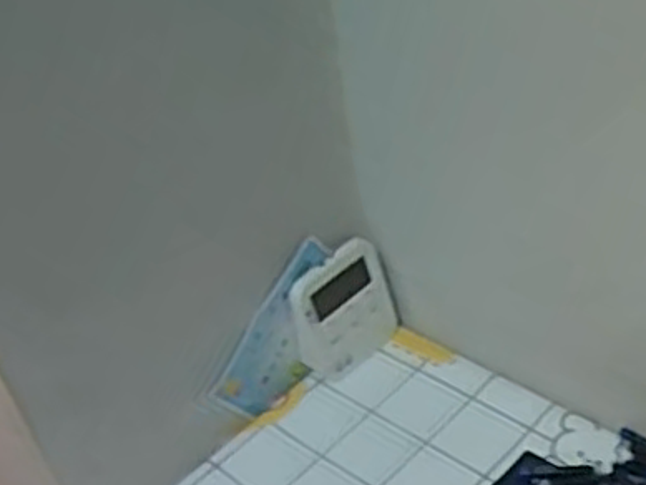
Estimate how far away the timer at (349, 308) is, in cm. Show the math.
Endpoints: (297, 348), (387, 278)
Actual size ≈ 7.7 cm
Size in pixels = √((387 - 297)² + (348 - 278)²) = 114 px
Focal length ≈ 1010 px
Distance = focal length · actual size / size in pixels = 1010 · 7.7 / 114 = 68.2 cm
